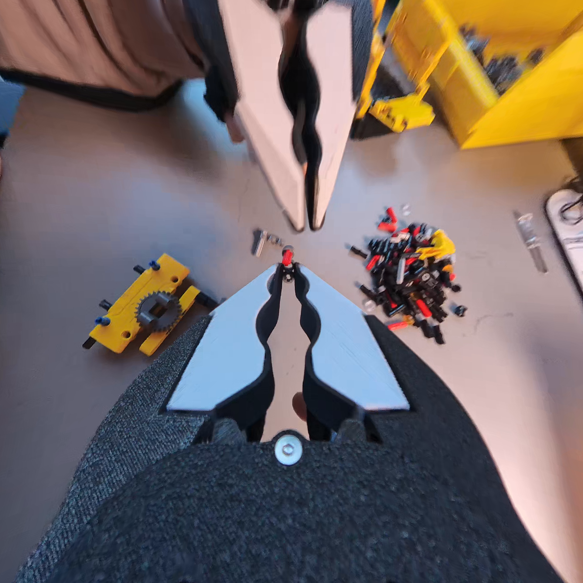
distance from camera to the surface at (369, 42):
0.125 metres.
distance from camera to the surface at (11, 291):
0.179 metres.
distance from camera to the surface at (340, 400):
0.066 metres.
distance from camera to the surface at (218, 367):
0.074 metres.
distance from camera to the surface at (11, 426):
0.154 metres.
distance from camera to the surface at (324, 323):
0.091 metres.
